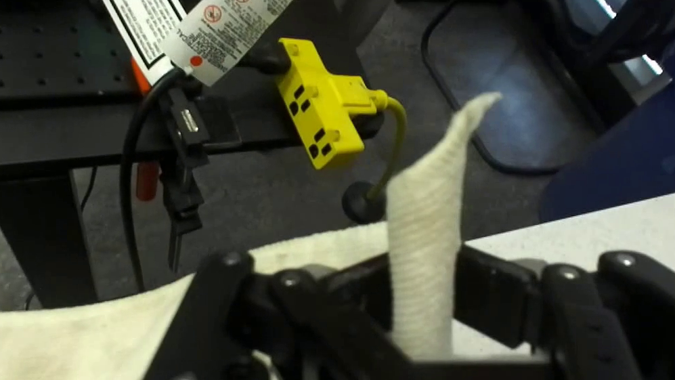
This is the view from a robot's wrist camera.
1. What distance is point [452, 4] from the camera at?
1891 millimeters
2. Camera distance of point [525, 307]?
104 millimeters
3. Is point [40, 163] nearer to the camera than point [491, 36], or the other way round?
point [40, 163]
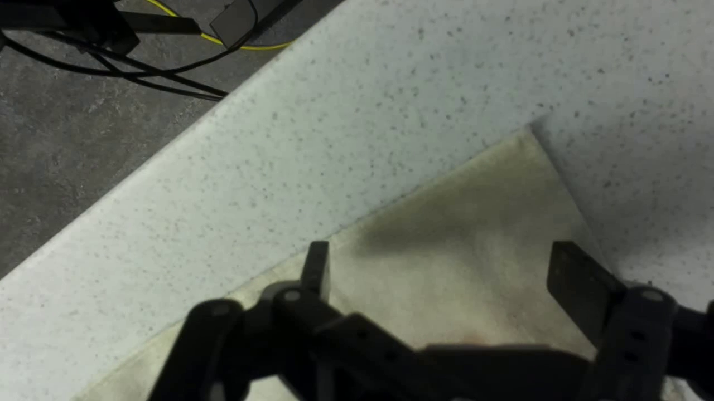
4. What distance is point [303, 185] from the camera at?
179 millimeters
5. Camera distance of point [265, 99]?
167 millimeters
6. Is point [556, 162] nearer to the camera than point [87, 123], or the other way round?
point [556, 162]
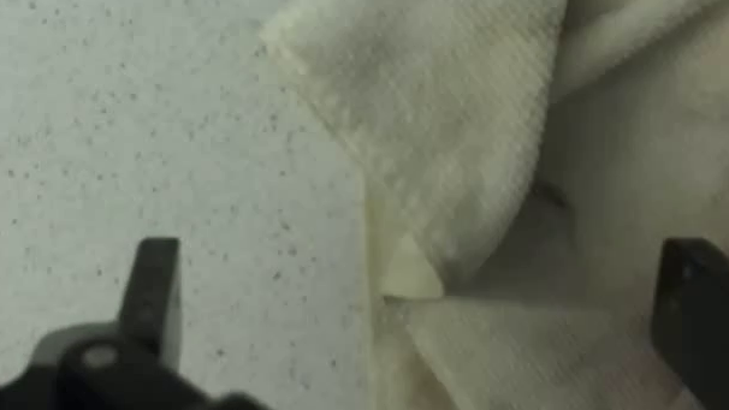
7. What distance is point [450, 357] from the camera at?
260 millimeters
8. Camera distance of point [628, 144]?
228 millimeters
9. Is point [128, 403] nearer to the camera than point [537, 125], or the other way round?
point [128, 403]
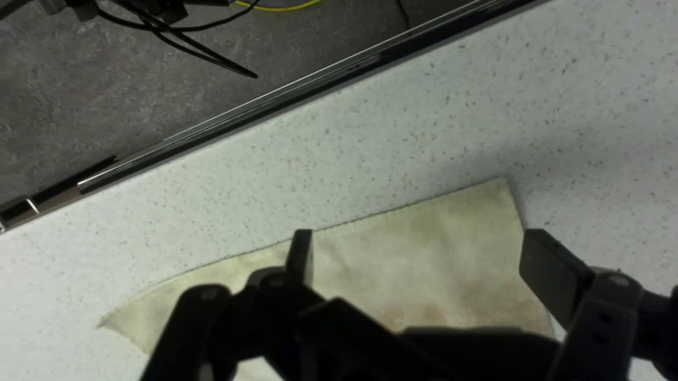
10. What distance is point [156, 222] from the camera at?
265 millimeters
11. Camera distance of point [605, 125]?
196 millimeters
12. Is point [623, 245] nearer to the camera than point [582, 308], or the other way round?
point [582, 308]
